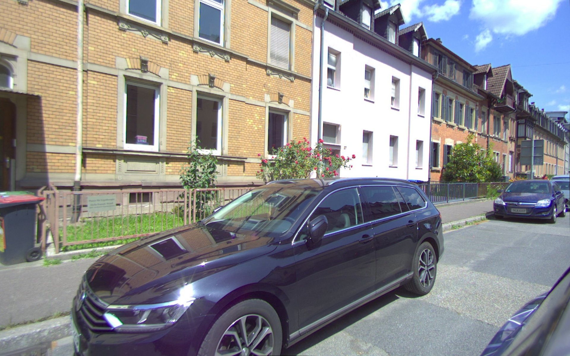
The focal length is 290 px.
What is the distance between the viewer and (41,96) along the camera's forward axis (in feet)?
19.2

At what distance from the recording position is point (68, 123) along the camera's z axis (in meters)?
7.03

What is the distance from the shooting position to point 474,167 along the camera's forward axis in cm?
1881

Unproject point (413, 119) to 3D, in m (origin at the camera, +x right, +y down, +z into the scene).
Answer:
(7.71, -3.10, 17.22)

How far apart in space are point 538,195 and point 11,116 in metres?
15.4

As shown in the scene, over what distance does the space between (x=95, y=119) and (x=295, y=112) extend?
6.78 m

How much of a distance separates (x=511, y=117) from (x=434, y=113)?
1759 cm

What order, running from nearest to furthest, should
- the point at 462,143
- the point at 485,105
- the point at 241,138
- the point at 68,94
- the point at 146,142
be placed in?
the point at 68,94, the point at 146,142, the point at 241,138, the point at 462,143, the point at 485,105

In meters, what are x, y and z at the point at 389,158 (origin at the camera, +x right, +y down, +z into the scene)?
(5.84, -0.84, 15.88)

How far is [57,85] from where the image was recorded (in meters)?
6.87

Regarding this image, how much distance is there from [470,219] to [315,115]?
6611 mm

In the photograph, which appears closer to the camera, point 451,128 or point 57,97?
point 57,97

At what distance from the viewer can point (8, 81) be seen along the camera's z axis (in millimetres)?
6433

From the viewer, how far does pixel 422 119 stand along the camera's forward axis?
17.9 meters

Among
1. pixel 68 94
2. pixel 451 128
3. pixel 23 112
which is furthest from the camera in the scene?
pixel 451 128

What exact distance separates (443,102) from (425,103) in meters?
2.85

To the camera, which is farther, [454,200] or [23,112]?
[454,200]

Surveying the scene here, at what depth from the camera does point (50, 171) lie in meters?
6.83

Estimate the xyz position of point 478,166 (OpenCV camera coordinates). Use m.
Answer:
(11.29, -0.47, 16.84)

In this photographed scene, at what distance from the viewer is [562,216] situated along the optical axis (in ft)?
37.6

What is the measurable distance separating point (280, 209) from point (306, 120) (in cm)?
826

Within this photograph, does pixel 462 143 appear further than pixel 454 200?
Yes

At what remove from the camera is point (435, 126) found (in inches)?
764
